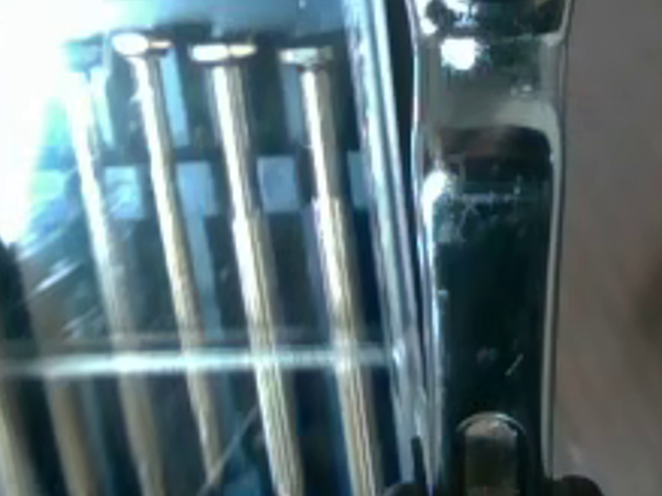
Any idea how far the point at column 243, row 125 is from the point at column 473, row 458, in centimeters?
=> Around 6.0 centimeters, point to point.
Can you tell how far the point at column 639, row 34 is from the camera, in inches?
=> Looks like 4.7 inches.
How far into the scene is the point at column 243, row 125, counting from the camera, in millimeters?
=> Depth: 129 millimeters.
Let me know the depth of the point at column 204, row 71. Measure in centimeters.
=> I'd say 12.9 centimeters.
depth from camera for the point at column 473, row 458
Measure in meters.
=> I'd say 0.085 meters.
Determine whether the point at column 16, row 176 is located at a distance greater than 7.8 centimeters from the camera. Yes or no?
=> Yes.
